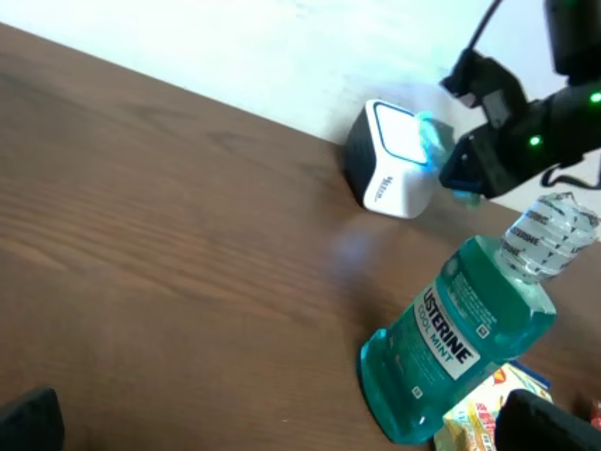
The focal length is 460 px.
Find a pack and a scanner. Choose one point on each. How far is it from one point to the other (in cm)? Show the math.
Pack: at (440, 141), depth ≈ 53.1 cm
Scanner: at (388, 177), depth ≈ 49.9 cm
Difference across the image ≈ 8.4 cm
Depth difference = 53.1 − 49.9 = 3.2 cm
Total distance = √(difference across the image² + depth difference²) = √(8.4² + 3.2²) = 9.0 cm
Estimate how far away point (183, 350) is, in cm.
28.9
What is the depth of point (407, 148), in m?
0.522
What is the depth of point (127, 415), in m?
0.244
